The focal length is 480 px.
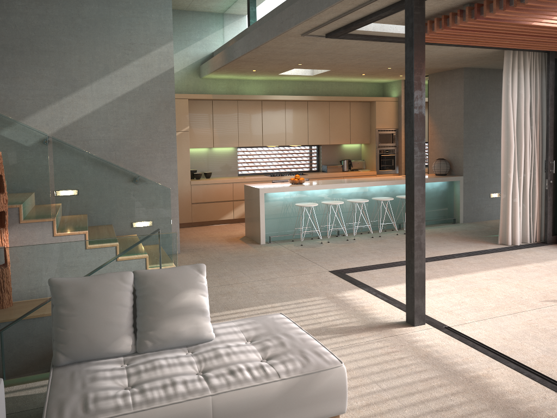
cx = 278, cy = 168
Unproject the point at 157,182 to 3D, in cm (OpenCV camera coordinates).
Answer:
(-177, 20, 704)

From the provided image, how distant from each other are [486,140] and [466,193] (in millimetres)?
1110

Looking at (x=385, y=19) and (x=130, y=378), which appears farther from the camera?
(x=385, y=19)

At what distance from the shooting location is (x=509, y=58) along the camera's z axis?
714 centimetres

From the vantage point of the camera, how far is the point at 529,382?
10.7 ft

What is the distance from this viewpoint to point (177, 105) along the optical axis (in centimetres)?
911

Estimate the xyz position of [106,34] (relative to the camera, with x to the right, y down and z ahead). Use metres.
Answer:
(-2.39, -1.87, 6.68)

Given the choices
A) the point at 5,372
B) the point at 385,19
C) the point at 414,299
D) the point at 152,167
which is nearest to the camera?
the point at 5,372

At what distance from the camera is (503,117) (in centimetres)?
725

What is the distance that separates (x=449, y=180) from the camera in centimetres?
904

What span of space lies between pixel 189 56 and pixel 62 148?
16.1 ft

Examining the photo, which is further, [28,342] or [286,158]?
[286,158]

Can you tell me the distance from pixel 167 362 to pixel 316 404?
2.89ft

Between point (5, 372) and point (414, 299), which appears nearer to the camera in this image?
point (5, 372)

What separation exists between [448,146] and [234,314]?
6.44 metres

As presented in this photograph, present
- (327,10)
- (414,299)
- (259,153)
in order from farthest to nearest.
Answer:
(259,153) > (327,10) > (414,299)

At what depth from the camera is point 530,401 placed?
3031 mm

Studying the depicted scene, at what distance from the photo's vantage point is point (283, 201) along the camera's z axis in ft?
26.2

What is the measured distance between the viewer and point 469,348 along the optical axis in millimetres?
3806

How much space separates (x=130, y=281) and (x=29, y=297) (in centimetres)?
91

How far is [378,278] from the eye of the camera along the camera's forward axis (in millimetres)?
5803

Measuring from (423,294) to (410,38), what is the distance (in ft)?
7.36

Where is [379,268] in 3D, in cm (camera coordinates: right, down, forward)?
(131, 128, 621)
